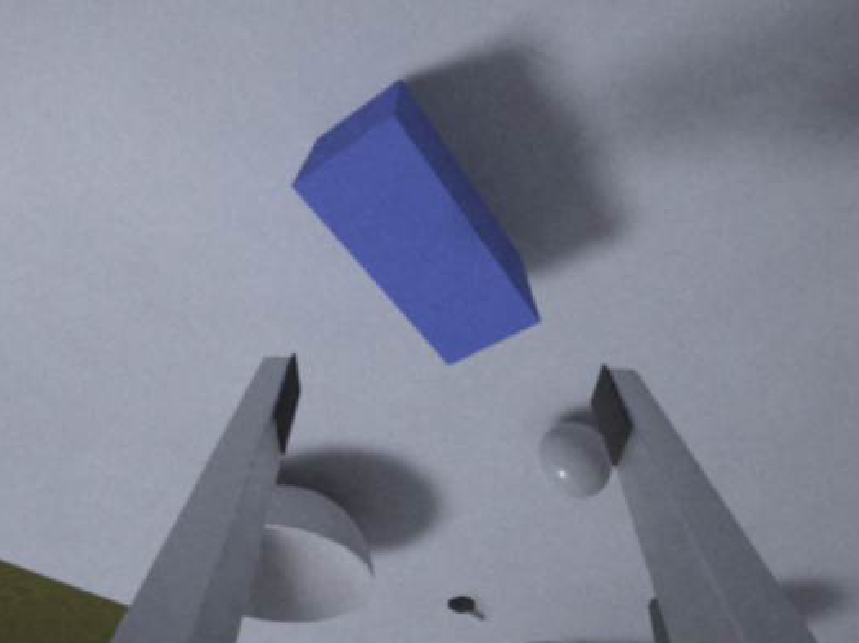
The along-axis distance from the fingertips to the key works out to 9.3 centimetres.
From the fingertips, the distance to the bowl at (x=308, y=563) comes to 30.8 centimetres.
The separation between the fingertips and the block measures 5.9 centimetres.
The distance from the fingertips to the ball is 16.9 centimetres.
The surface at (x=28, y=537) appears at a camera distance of 38.3 centimetres.
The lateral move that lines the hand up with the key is 3.7 centimetres right.
